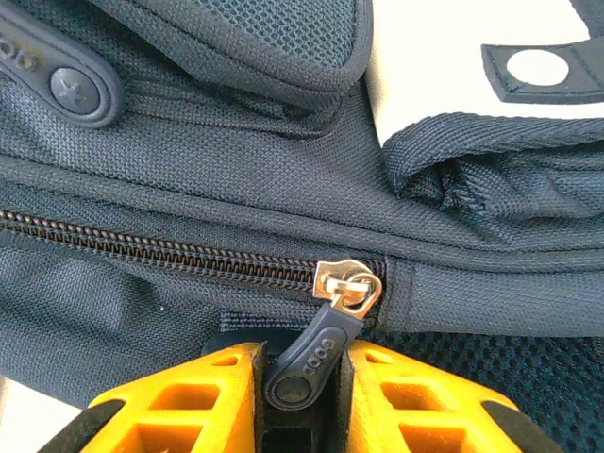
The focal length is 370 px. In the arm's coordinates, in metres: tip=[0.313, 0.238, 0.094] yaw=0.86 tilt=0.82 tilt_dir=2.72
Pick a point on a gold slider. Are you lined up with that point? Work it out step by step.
Gold slider: pixel (346, 283)
Going straight down, the gripper lands at: (302, 358)
Offset right in the image ≈ 0.015 m
Offset up in the image ≈ 0.017 m
Image right, in the arm's axes = (cos(yaw), sin(yaw)) = (cos(0.86), sin(0.86)) = (0.652, 0.758)
Image up, in the arm's axes = (-sin(yaw), cos(yaw)) = (-0.758, 0.652)
Move = offset right × image right + offset up × image up = 0.015 × (0.652, 0.758) + 0.017 × (-0.758, 0.652) = (-0.003, 0.022) m
Target = tip + move = (0.313, 0.238) + (-0.003, 0.022) = (0.310, 0.260) m
Distance to move = √((-0.003)² + 0.022²) = 0.022 m
Lined up (within 0.02 m)? 0.022 ≥ 0.02, so no
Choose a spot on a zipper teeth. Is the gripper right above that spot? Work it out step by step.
Zipper teeth: pixel (142, 243)
Going straight down, the gripper lands at: (302, 358)
Offset right in the image ≈ -0.028 m
Offset up in the image ≈ 0.025 m
Image right, in the arm's axes = (cos(yaw), sin(yaw)) = (cos(0.86), sin(0.86)) = (0.652, 0.758)
Image up, in the arm's axes = (-sin(yaw), cos(yaw)) = (-0.758, 0.652)
Move = offset right × image right + offset up × image up = -0.028 × (0.652, 0.758) + 0.025 × (-0.758, 0.652) = (-0.037, -0.005) m
Target = tip + move = (0.313, 0.238) + (-0.037, -0.005) = (0.276, 0.233) m
Distance to move = √((-0.037)² + (-0.005)²) = 0.037 m
Lined up (within 0.02 m)? 0.037 ≥ 0.02, so no
